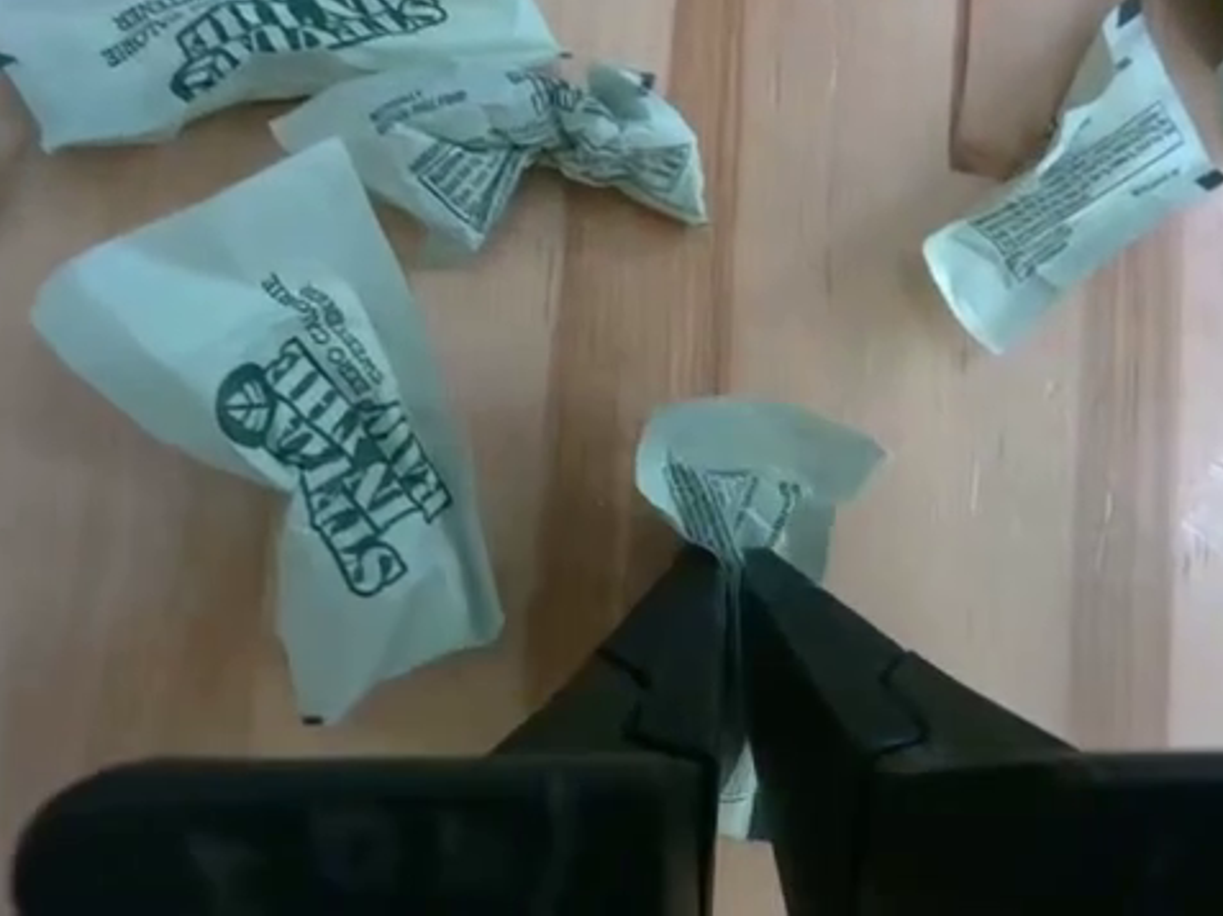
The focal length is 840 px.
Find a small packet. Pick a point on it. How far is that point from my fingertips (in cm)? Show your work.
Where the fingertips would meet: pixel (747, 593), depth ≈ 10.9 cm
Small packet: pixel (237, 316), depth ≈ 8.6 cm
Forward = object depth − fingertip depth = 8.6 − 10.9 = -2.3 cm
Right of the fingertips ≈ -5.4 cm
Down from the fingertips ≈ -3.2 cm
Total distance = √(forward² + right² + down²) = √((-2.3)² + (-5.4)² + (-3.2)²) = 6.7 cm
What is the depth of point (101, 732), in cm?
9.4
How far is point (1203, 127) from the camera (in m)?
0.138
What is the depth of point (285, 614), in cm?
9.5
